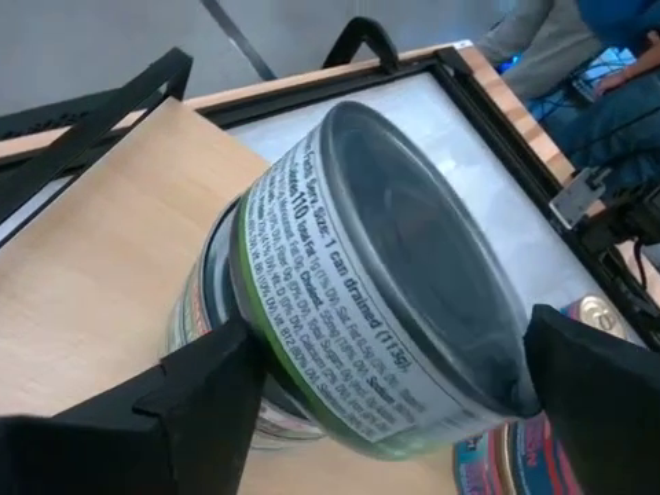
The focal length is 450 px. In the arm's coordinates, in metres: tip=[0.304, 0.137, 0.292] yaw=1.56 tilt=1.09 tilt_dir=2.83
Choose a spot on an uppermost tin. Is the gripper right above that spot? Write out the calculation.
Uppermost tin: at (388, 292)
Where the gripper would land: (396, 329)
Offset right in the image ≈ -0.018 m
Offset up in the image ≈ -0.007 m, ignoring height (the point only appears above the landing spot because of the viewpoint)
Image right, in the arm's axes = (cos(yaw), sin(yaw)) = (cos(1.56), sin(1.56)) = (0.011, 1.000)
Image up, in the arm's axes = (-sin(yaw), cos(yaw)) = (-1.000, 0.011)
Move = offset right × image right + offset up × image up = -0.018 × (0.011, 1.000) + (-0.007) × (-1.000, 0.011) = (0.007, -0.018) m
Goal = tip + move = (0.304, 0.137) + (0.007, -0.018) = (0.311, 0.119) m
Length of the move = √(0.007² + (-0.018)²) = 0.019 m
Lined up (within 0.02 m)? 0.019 < 0.02, so yes
